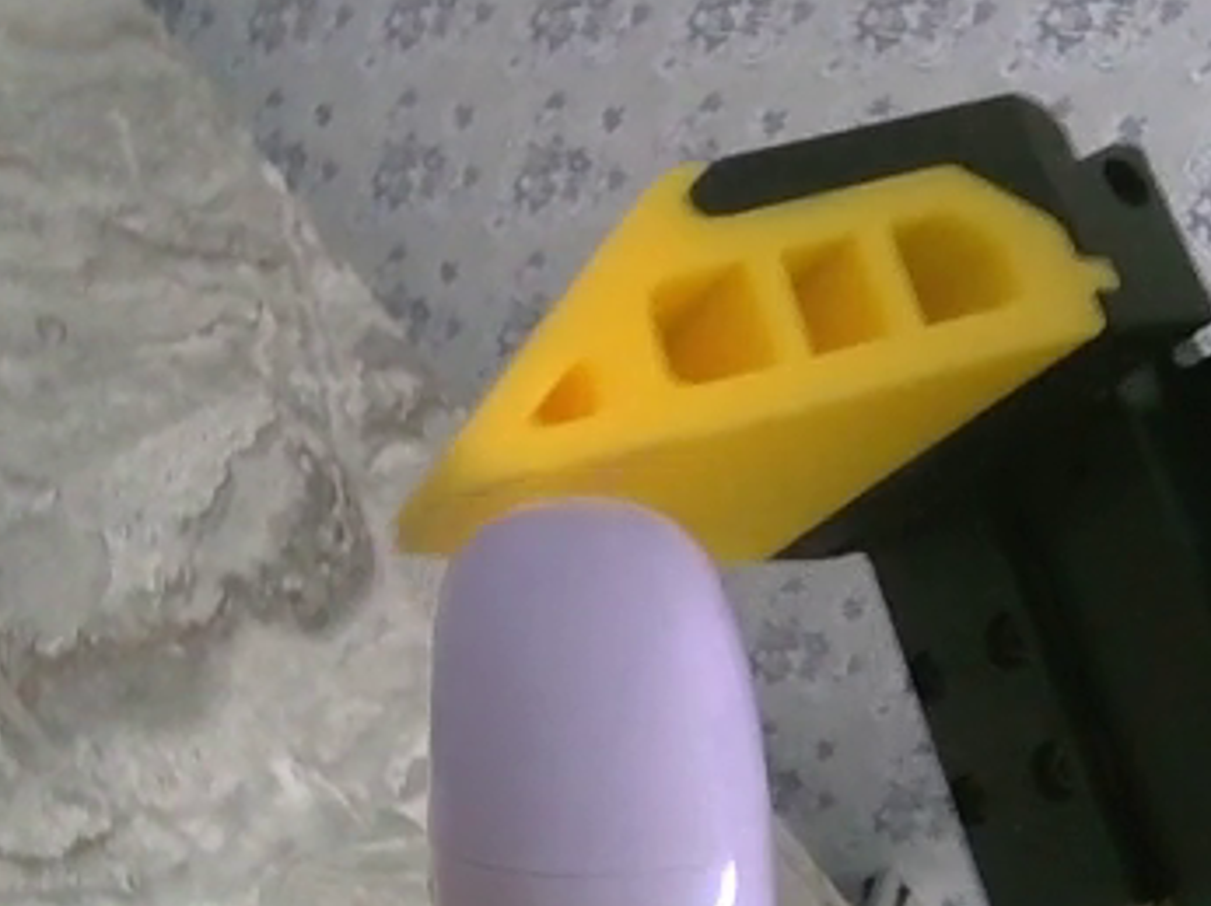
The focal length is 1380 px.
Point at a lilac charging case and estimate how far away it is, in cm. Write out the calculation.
Location: (603, 785)
Edge pixels: (434, 884), (770, 863)
Size in the image = sqrt((770 - 434)^2 + (884 - 863)^2) = 337 px
Physical size: about 1.9 cm
Distance = focal length * physical size / size in the image = 1380 * 1.9 / 337 = 7.8 cm
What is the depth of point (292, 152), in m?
0.803
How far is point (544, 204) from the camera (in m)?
0.760
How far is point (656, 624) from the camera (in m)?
0.081
